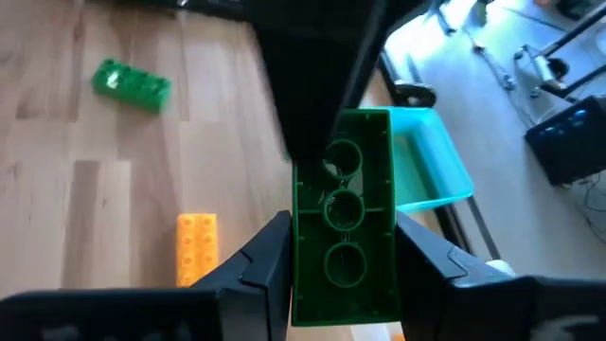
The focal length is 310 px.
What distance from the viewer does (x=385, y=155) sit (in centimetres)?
9.4

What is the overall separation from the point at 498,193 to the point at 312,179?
233.2 centimetres

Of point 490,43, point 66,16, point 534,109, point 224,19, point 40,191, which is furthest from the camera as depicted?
point 490,43

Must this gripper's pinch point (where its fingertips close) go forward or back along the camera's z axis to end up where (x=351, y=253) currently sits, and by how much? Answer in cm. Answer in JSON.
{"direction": "back", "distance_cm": 1.9}

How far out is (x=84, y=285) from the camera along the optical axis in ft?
0.76

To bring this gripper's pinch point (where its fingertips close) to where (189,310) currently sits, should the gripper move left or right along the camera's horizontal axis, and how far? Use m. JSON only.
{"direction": "left", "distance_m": 0.025}

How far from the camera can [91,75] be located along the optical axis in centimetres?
30.8

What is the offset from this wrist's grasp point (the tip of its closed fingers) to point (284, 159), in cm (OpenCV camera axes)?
(-3.9, -3.3, 25.2)

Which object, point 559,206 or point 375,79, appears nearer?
point 375,79

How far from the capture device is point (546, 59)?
3.08 m

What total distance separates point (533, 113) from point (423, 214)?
3142 mm

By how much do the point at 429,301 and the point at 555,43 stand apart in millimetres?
4266

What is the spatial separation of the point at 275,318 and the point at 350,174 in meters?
0.04

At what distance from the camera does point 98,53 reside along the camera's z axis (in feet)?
1.05

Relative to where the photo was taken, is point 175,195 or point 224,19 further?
point 224,19

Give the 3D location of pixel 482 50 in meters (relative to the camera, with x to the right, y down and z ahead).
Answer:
(1.685, -1.177, 2.961)

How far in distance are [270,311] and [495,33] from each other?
160.90 inches

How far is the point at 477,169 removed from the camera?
2.07 metres

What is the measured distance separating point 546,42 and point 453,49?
199.2cm

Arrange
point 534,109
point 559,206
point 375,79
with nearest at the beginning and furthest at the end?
1. point 375,79
2. point 559,206
3. point 534,109

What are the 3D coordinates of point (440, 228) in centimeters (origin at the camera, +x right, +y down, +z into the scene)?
(17.8, 7.7, 41.5)

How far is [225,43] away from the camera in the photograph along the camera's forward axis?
0.41 meters

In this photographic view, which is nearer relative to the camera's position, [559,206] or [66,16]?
[66,16]

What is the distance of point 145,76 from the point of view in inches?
12.23

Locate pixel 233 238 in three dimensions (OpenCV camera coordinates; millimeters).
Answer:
(-73, 64, 295)

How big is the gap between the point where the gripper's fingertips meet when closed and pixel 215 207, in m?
0.22

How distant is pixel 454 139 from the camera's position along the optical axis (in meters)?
2.10
